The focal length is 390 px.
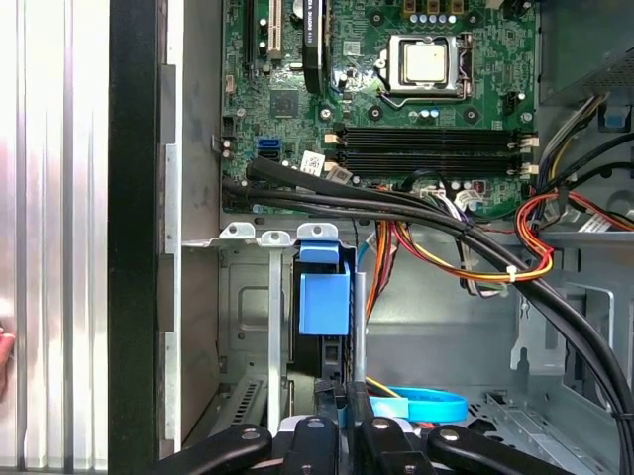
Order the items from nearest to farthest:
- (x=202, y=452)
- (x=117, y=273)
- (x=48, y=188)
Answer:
1. (x=202, y=452)
2. (x=117, y=273)
3. (x=48, y=188)

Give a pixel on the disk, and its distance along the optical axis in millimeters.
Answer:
(324, 301), 167 millimeters

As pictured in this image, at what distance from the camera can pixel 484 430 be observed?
0.272m

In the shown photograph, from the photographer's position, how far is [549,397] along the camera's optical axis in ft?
0.940

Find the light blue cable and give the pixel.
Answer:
(425,407)

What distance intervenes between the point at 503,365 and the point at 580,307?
0.253 ft

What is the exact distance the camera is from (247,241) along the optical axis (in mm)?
174

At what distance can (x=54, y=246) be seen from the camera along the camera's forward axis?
1.060 feet

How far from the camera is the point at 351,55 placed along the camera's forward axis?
306 mm

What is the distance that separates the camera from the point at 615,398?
19.2cm

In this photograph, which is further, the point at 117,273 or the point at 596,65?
the point at 596,65

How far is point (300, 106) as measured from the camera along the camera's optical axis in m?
0.306

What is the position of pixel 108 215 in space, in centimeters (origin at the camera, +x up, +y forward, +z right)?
(1.1, 15.1, -8.1)

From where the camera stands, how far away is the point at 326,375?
0.562 feet

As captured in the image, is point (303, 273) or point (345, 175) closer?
point (303, 273)

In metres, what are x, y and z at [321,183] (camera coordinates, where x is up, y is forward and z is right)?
(0.036, 0.237, 0.002)

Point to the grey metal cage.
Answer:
(268,328)

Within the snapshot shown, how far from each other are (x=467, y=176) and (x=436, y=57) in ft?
0.312

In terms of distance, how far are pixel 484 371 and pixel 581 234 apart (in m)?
0.142

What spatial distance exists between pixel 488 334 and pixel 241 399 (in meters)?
0.206
